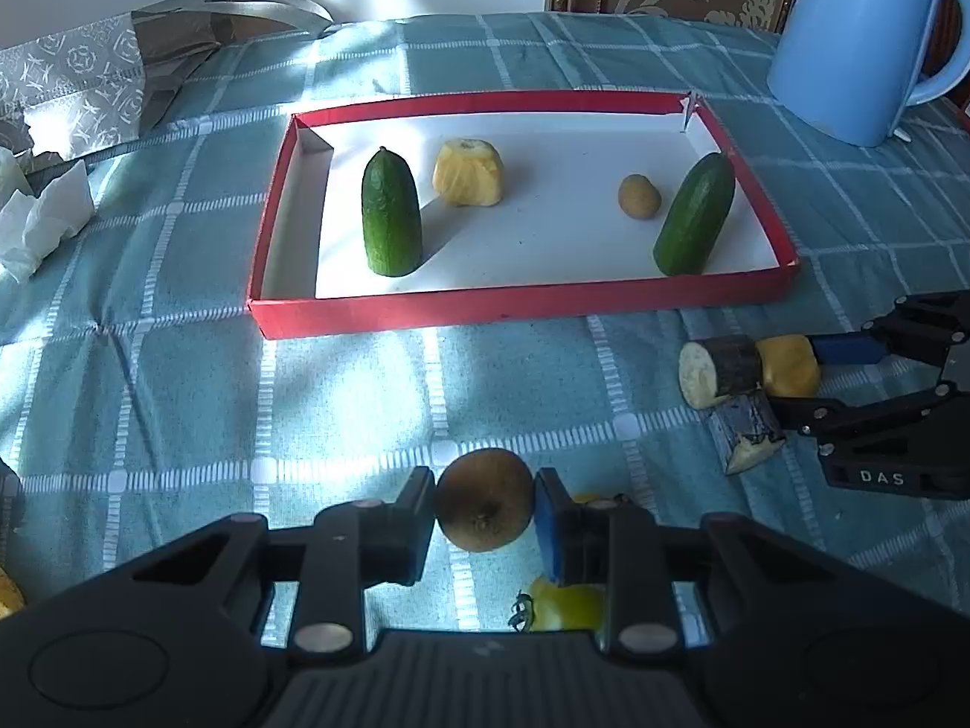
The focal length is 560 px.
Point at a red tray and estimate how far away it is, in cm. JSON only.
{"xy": [505, 308], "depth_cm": 28.8}
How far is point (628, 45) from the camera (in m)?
0.518
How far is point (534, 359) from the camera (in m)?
0.290
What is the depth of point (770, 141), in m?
0.427
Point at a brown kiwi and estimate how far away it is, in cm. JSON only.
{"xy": [484, 499], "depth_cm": 13.7}
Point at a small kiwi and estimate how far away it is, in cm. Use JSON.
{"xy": [639, 196], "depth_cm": 33.5}
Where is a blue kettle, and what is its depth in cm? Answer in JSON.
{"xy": [869, 21], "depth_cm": 35.4}
